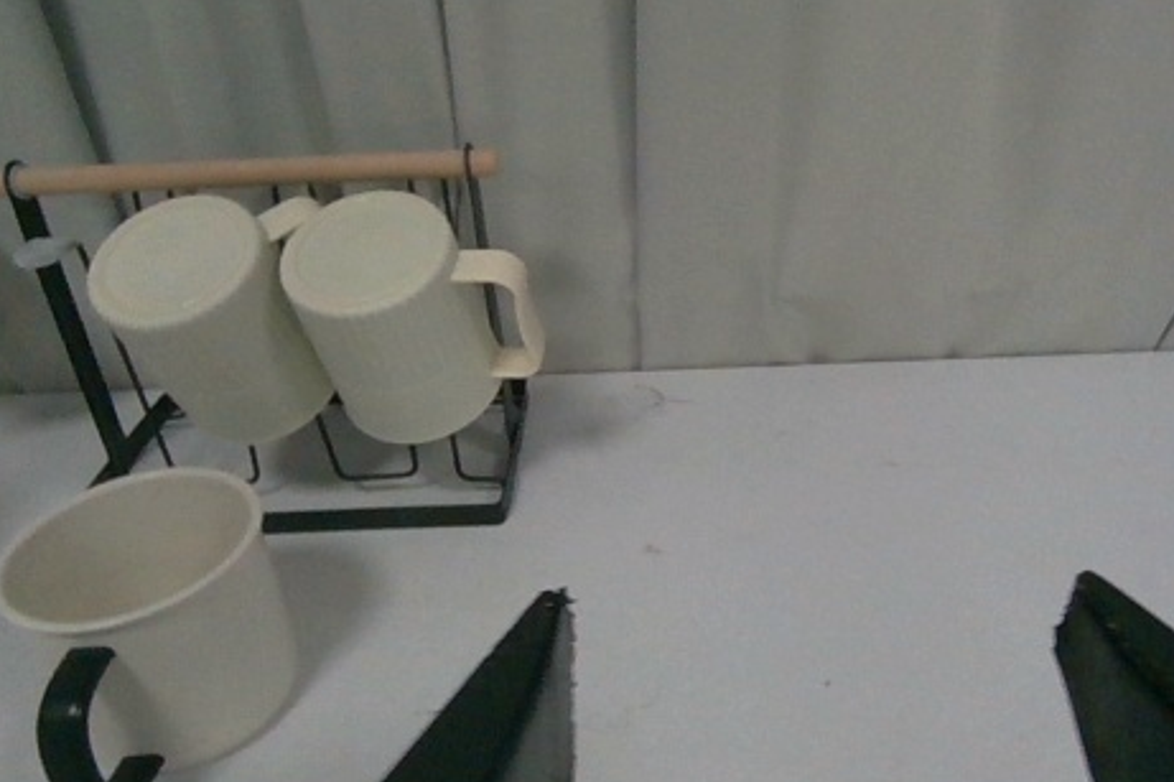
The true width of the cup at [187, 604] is 0.080m.
